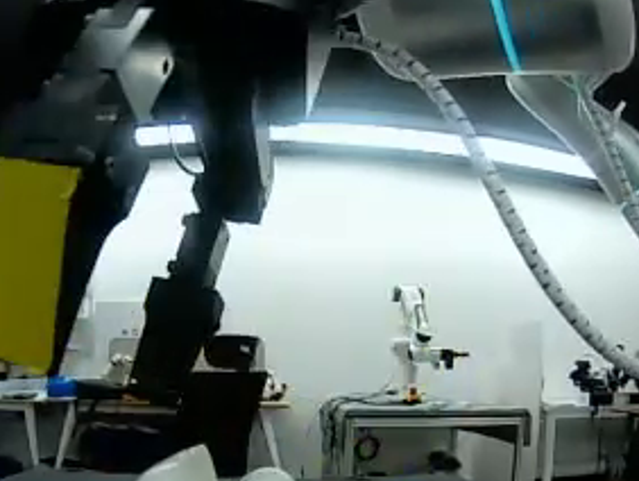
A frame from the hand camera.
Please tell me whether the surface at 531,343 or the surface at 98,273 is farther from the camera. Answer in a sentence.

The surface at 98,273 is further away.

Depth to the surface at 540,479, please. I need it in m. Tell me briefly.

Approximately 2.59 m.

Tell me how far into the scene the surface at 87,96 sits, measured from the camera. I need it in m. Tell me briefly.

0.08 m or so.

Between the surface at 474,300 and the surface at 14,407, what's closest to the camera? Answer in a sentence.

The surface at 14,407 is nearer.

